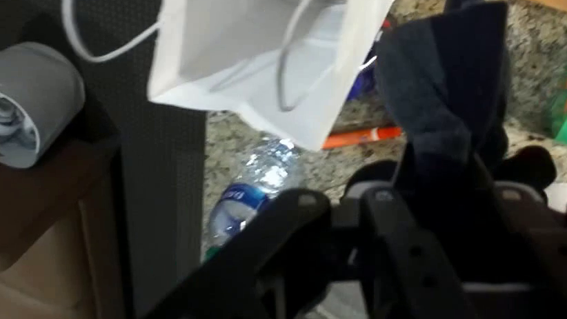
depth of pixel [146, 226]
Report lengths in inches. 96.4
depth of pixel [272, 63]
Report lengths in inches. 19.2
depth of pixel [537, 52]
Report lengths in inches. 24.1
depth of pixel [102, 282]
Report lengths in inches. 93.9
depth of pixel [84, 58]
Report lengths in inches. 77.4
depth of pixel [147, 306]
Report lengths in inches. 113.0
